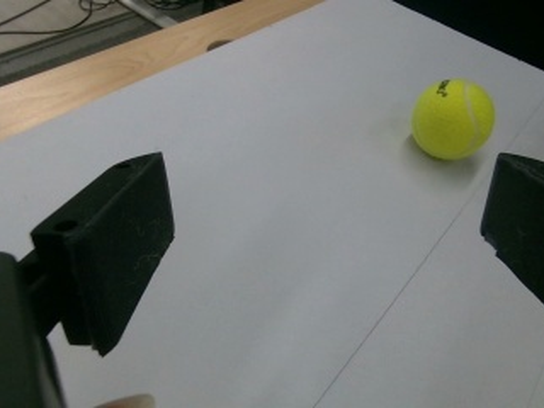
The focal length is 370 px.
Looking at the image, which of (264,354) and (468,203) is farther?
(468,203)

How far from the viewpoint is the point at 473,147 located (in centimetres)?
28.3

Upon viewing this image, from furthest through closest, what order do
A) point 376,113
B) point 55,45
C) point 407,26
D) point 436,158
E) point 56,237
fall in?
point 55,45 > point 407,26 > point 376,113 > point 436,158 > point 56,237

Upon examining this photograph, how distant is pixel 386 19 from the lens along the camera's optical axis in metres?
0.479

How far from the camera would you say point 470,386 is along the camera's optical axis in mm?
200

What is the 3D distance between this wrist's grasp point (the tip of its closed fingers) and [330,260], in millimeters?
140

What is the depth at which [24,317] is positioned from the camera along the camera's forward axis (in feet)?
0.181

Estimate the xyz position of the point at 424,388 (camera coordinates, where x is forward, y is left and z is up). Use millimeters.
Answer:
(198, -85, -103)

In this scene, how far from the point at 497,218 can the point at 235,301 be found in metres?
0.169

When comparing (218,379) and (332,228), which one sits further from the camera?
(332,228)

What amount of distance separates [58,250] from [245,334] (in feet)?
0.539

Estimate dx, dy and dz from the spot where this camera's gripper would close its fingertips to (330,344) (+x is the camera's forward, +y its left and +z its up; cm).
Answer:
(10.0, -1.4, -7.5)

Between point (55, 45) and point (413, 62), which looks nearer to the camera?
point (413, 62)

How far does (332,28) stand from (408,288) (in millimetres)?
354

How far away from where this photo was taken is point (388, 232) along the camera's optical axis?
10.40 inches

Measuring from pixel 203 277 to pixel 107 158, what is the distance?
0.131 metres

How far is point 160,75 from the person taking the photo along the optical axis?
0.369 meters

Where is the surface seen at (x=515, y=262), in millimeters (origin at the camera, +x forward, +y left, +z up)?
(81, -57, -14)

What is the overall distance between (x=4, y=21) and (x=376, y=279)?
2080 millimetres

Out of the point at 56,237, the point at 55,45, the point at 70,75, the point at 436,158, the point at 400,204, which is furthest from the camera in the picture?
the point at 55,45

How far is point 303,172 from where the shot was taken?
0.297m

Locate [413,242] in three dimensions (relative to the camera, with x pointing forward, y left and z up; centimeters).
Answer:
(26.0, -10.3, -2.8)

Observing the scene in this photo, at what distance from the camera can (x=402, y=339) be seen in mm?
215

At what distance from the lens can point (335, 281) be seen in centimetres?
23.7

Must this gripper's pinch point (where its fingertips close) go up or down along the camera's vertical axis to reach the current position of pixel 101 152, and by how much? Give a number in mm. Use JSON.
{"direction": "up", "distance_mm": 47}

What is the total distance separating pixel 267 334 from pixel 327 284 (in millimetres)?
49

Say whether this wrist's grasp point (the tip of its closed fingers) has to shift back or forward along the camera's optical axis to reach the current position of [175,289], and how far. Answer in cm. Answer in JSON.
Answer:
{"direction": "forward", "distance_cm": 11.9}
